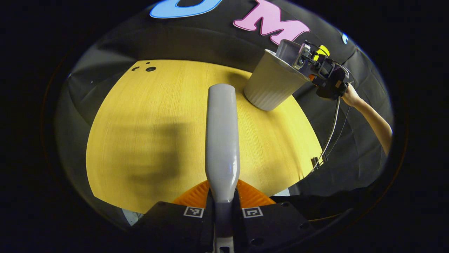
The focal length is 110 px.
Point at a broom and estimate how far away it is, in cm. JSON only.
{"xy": [221, 133], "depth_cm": 11.1}
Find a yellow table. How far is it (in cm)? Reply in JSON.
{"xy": [158, 123], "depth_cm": 28.2}
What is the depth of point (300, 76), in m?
0.27
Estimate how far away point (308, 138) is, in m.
0.53
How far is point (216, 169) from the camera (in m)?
0.10
